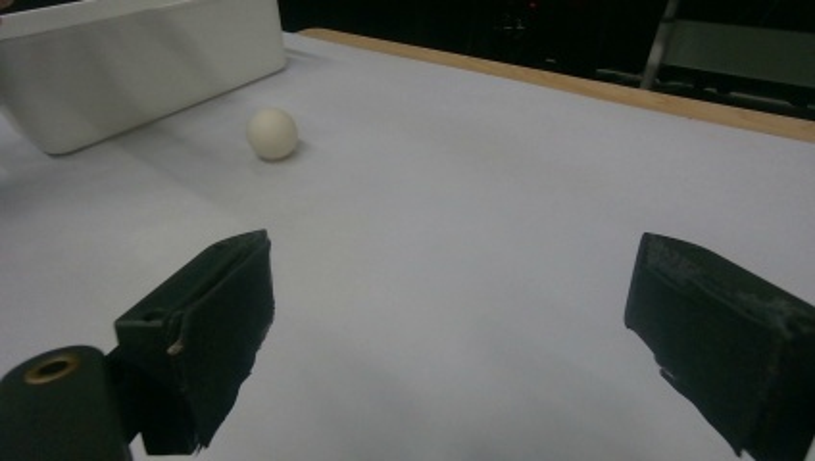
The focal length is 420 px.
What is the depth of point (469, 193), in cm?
29.2
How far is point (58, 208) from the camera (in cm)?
29.8
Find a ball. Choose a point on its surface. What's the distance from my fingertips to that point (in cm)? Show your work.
Where the fingertips would meet: at (439, 262), depth ≈ 11.2 cm
Ball: at (270, 131), depth ≈ 31.5 cm
Ahead = object depth − fingertip depth = 31.5 − 11.2 = 20.3 cm
Right of the fingertips ≈ -11.2 cm
Down from the fingertips ≈ -8.4 cm
Straight-line distance = √(ahead² + right² + down²) = √(20.3² + (-11.2)² + (-8.4)²) = 24.7 cm
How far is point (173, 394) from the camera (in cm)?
6.1
